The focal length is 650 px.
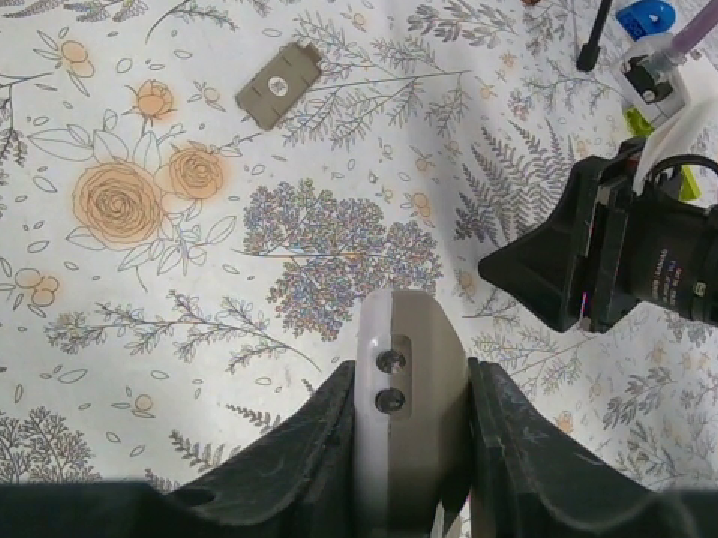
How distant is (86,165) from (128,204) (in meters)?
0.024

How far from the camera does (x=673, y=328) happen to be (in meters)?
0.543

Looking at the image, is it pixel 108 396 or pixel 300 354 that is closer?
pixel 108 396

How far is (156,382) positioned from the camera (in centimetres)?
30.8

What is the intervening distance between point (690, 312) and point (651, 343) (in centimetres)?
22.4

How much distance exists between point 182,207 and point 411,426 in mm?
246

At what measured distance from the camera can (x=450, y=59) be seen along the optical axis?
44.6cm

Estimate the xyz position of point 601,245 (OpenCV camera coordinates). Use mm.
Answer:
(130, -13, 332)

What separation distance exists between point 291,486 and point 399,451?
0.110 ft

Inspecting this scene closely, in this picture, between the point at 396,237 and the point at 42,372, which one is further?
the point at 396,237

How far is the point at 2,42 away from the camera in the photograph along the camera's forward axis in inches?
11.81

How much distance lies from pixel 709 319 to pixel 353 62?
254mm

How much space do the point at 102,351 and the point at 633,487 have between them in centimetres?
26.8

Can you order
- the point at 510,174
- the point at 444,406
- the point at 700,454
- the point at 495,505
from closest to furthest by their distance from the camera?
the point at 495,505 → the point at 444,406 → the point at 510,174 → the point at 700,454

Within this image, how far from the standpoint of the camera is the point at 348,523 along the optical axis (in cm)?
10.0

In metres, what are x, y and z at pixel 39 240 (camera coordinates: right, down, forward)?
(-0.136, -0.012, 0.294)

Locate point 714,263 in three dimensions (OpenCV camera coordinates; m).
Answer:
(0.175, -0.003, 0.300)

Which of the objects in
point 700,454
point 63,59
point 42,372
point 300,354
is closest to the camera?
point 42,372

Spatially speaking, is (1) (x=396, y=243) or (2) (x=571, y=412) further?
(2) (x=571, y=412)

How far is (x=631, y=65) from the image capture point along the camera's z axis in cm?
29.7

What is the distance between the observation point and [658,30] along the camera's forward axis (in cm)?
56.7

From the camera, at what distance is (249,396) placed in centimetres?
33.1

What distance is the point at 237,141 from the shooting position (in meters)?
0.351
